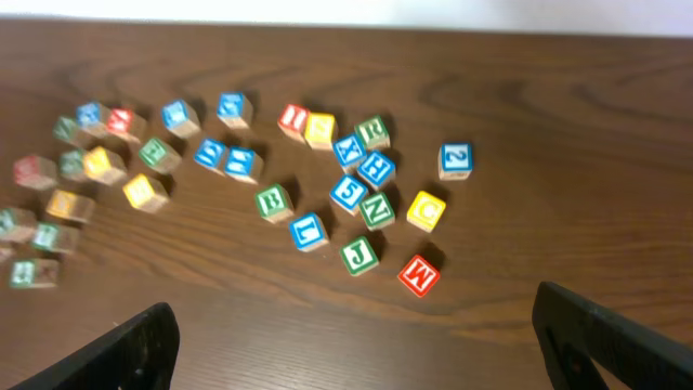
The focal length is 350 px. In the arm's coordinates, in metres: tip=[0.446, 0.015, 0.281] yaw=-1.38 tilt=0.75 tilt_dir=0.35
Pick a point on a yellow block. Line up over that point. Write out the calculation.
Yellow block: pixel (138, 190)
Spot straight below the gripper: (384, 309)
Gap right in the picture ~ -0.284 m
Gap up in the picture ~ 0.132 m
Picture right, in the arm's axes = (cos(yaw), sin(yaw)) = (cos(-1.38), sin(-1.38)) = (0.190, -0.982)
Picture up, in the arm's axes = (-sin(yaw), cos(yaw)) = (0.982, 0.190)
Move = gap right * picture right + gap up * picture up = -0.284 * (0.190, -0.982) + 0.132 * (0.982, 0.190) = (0.076, 0.304) m
Target = tip + move = (0.446, 0.015) + (0.076, 0.304) = (0.522, 0.319) m
Distance to move = sqrt(0.076**2 + 0.304**2) = 0.313 m
Lined up before moving (within 0.02 m)? 0.313 >= 0.02, so no
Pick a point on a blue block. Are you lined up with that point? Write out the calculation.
Blue block: pixel (210, 152)
Spot straight below the gripper: (384, 309)
Gap right in the picture ~ -0.195 m
Gap up in the picture ~ 0.173 m
Picture right, in the arm's axes = (cos(yaw), sin(yaw)) = (cos(-1.38), sin(-1.38)) = (0.190, -0.982)
Picture up, in the arm's axes = (-sin(yaw), cos(yaw)) = (0.982, 0.190)
Move = gap right * picture right + gap up * picture up = -0.195 * (0.190, -0.982) + 0.173 * (0.982, 0.190) = (0.133, 0.224) m
Target = tip + move = (0.446, 0.015) + (0.133, 0.224) = (0.579, 0.239) m
Distance to move = sqrt(0.133**2 + 0.224**2) = 0.261 m
Lined up (within 0.02 m)? 0.261 >= 0.02, so no
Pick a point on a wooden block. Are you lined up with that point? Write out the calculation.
Wooden block: pixel (427, 209)
Spot straight below the gripper: (384, 309)
Gap right in the picture ~ 0.047 m
Gap up in the picture ~ 0.096 m
Picture right, in the arm's axes = (cos(yaw), sin(yaw)) = (cos(-1.38), sin(-1.38)) = (0.190, -0.982)
Picture up, in the arm's axes = (-sin(yaw), cos(yaw)) = (0.982, 0.190)
Move = gap right * picture right + gap up * picture up = 0.047 * (0.190, -0.982) + 0.096 * (0.982, 0.190) = (0.103, -0.028) m
Target = tip + move = (0.446, 0.015) + (0.103, -0.028) = (0.549, -0.013) m
Distance to move = sqrt(0.103**2 + (-0.028)**2) = 0.107 m
Lined up (within 0.02 m)? 0.107 >= 0.02, so no
